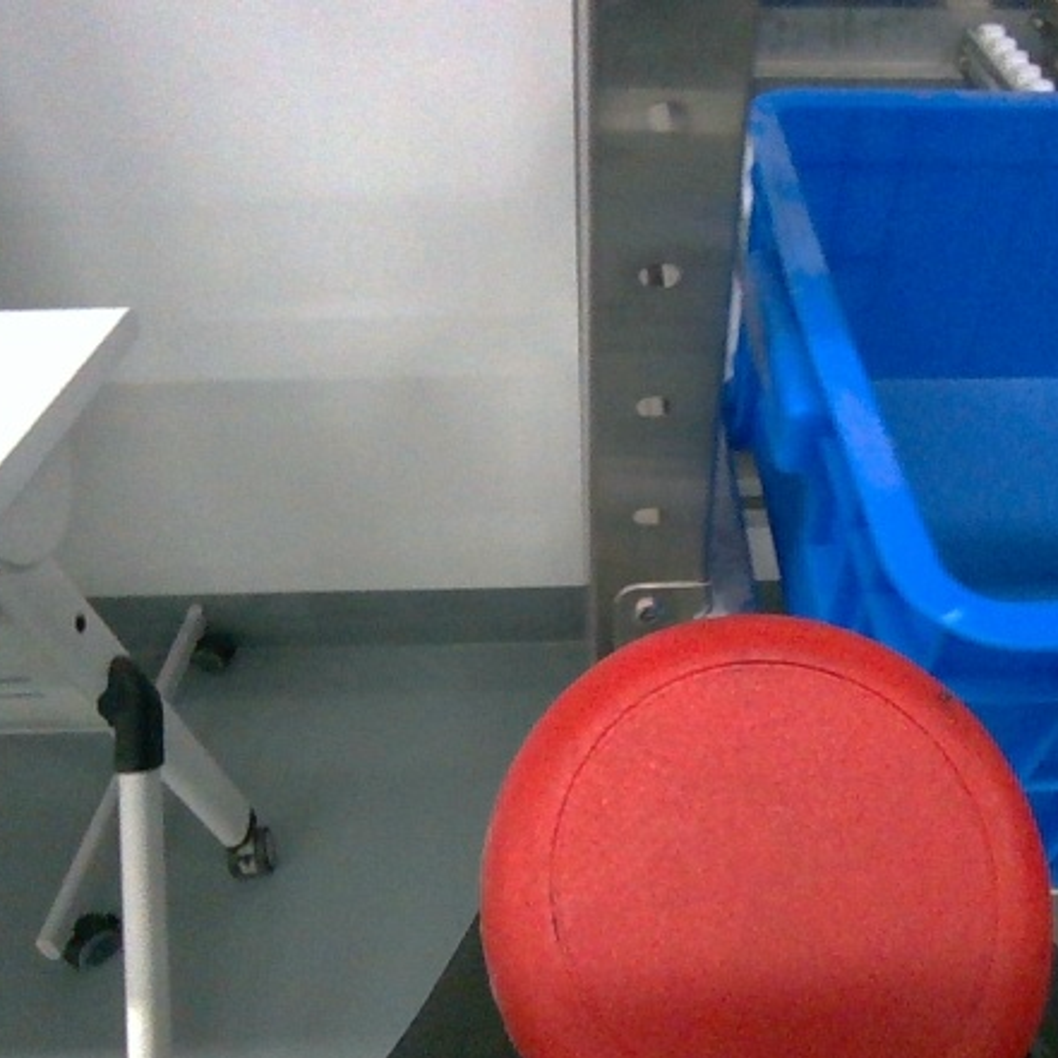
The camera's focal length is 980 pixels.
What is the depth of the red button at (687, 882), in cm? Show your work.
Physical size ≈ 3.7 cm
Endpoints: (483, 882), (1049, 882)
Size in pixels = 1049 - 483 = 566 px
Distance from the camera = focal length · physical size / size in pixels = 980 · 3.7 / 566 = 6.4 cm
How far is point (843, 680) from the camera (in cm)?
6.7
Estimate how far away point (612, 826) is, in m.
0.063
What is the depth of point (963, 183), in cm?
46.6
